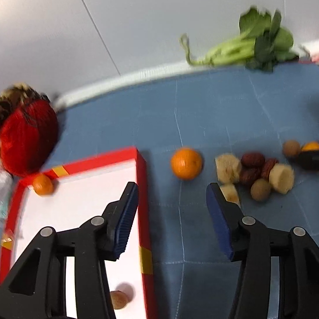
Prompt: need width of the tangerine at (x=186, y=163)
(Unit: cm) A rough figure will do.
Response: About 4 cm.

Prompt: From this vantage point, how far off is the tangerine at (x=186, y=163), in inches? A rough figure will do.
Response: About 7 in.

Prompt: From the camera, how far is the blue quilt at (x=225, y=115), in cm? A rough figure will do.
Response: About 24 cm.

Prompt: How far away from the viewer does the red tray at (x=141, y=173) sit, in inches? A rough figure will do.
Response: About 8 in.

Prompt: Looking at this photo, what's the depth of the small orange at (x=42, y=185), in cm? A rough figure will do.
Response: About 22 cm.

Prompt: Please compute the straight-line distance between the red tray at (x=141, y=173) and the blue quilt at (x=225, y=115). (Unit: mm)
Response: About 137 mm.

